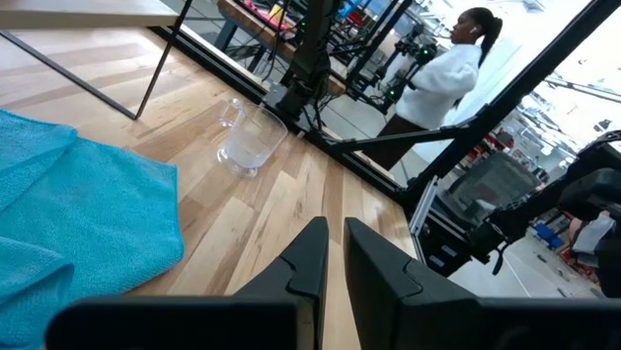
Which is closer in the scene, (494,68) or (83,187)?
(83,187)

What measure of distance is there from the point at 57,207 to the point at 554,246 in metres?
5.63

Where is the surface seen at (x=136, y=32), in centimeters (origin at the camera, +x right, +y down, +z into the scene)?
(-34.8, -28.5, 63.6)

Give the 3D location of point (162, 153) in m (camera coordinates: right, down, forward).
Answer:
(-0.184, -0.026, 0.397)

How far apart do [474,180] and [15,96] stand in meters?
3.31

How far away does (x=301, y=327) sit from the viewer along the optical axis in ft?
0.12

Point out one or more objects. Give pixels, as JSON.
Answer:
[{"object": "person", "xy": [442, 76]}]

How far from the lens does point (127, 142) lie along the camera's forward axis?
376 millimetres

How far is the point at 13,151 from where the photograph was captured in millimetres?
263

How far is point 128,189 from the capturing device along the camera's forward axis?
314 mm

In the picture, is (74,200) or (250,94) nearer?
(74,200)

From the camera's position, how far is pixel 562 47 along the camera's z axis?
603mm

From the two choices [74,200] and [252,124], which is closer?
[74,200]

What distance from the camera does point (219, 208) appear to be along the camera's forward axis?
38.1cm

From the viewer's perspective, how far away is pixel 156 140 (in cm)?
41.1

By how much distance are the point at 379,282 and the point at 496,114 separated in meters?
0.72

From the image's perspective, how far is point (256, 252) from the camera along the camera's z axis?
35.9 centimetres

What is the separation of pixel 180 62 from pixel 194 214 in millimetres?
436
